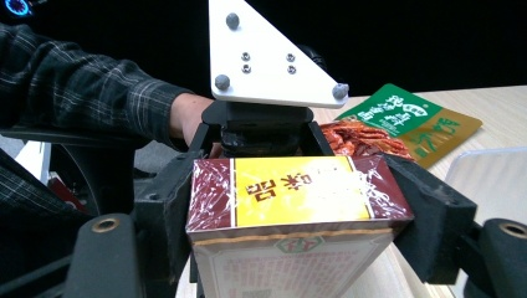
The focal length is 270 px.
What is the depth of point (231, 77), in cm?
12.9
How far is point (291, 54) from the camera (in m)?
0.133
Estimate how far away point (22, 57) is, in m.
0.298
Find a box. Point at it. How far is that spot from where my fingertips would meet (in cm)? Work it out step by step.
Where the fingertips would meet: at (284, 164), depth ≈ 11.2 cm
Box: at (297, 217), depth ≈ 7.1 cm
Ahead = object depth − fingertip depth = 7.1 − 11.2 = -4.1 cm
Right of the fingertips ≈ 0.0 cm
Down from the fingertips ≈ 1.2 cm
Straight-line distance = √(ahead² + right² + down²) = √((-4.1)² + 0.0² + 1.2²) = 4.3 cm
